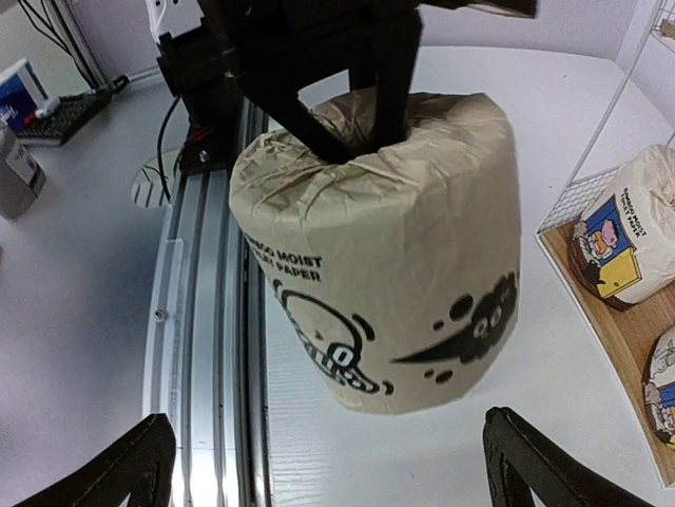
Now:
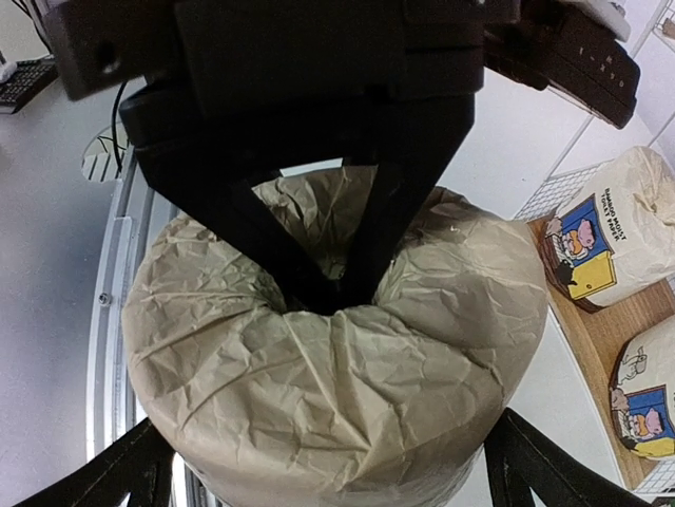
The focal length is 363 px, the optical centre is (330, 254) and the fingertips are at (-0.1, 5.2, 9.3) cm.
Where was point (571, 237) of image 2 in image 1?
[596, 237]
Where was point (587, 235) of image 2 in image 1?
[611, 234]
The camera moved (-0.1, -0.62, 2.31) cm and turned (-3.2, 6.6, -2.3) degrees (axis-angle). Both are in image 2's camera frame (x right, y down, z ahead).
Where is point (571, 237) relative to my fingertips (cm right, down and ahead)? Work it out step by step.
In image 1: (596, 237)
Lens distortion: too large to triangulate
Depth: about 25.5 cm
Right of the camera: about 20.0 cm
Down from the camera: about -1.4 cm
Offset = (right, down, depth) - fingertips = (20.0, -1.4, 25.5) - (-0.1, 5.2, 9.3) = (20.1, -6.6, 16.2) cm
If I closed now, would that point be between the fingertips? no
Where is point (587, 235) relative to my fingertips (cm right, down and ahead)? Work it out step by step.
In image 1: (611, 234)
Lens distortion: too large to triangulate
Depth: about 23.5 cm
Right of the camera: about 20.2 cm
Down from the camera: about -1.5 cm
Offset = (right, down, depth) - fingertips = (20.2, -1.5, 23.5) - (-0.1, 5.2, 9.3) = (20.3, -6.7, 14.2) cm
If I closed now, would that point be between the fingertips? no
